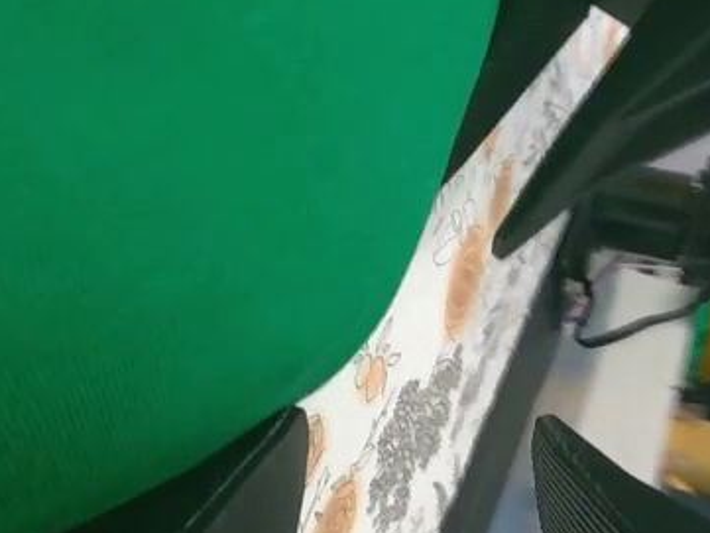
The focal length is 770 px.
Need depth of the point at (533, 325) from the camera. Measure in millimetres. 435 mm
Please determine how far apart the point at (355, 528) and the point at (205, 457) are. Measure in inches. 4.8 in
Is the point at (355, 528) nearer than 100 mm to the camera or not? Nope
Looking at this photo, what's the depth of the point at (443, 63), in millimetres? 142 mm
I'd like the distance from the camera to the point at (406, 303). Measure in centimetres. 22.1 cm
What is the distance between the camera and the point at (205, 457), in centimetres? 11.3 cm
